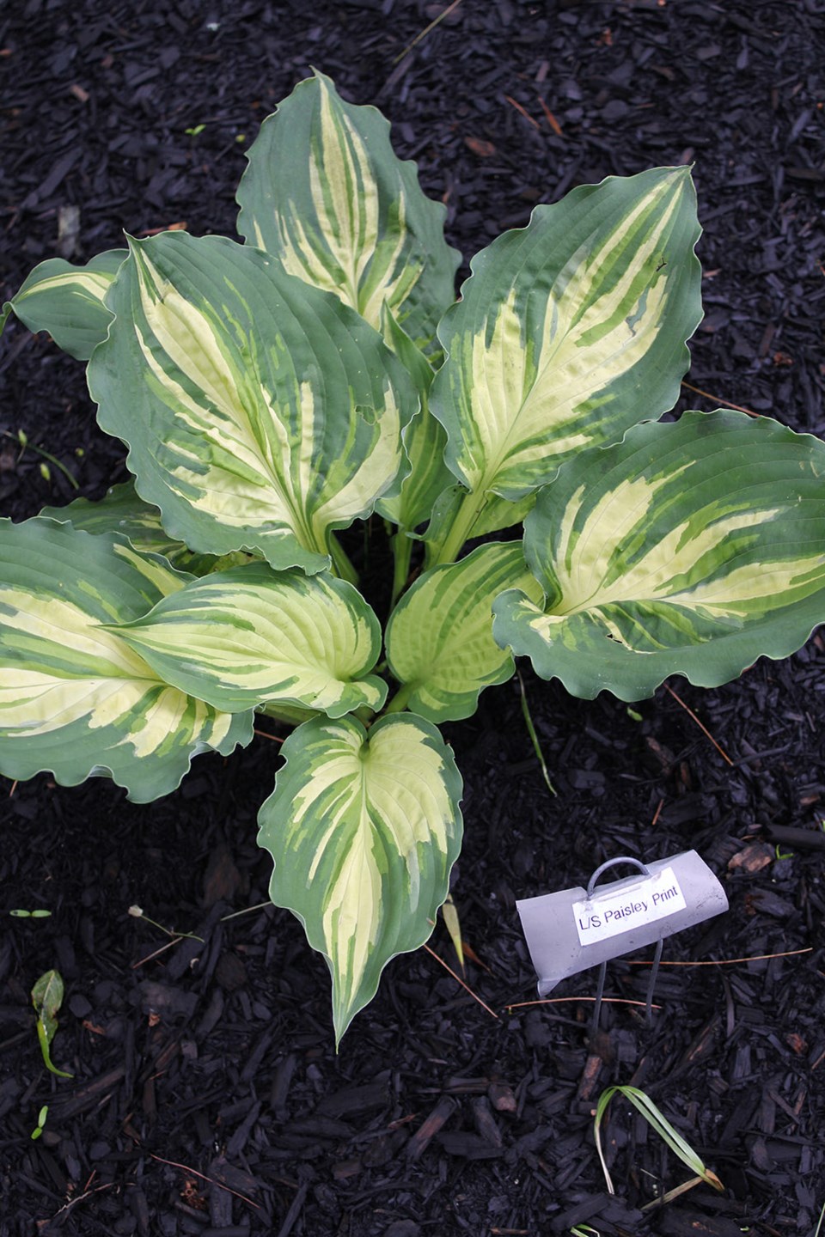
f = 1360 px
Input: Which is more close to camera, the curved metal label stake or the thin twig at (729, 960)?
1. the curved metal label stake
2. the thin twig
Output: 1
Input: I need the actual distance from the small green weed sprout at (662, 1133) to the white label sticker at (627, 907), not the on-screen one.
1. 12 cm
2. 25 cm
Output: 1
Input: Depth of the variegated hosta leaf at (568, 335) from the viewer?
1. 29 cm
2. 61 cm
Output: 2
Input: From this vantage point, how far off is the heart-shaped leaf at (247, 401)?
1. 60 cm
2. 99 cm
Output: 1
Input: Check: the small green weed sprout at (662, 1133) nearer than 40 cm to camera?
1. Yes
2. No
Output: 2
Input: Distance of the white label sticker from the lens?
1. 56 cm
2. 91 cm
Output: 1
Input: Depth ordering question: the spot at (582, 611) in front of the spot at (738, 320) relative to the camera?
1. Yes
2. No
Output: 1
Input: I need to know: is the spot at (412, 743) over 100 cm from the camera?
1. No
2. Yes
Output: 1
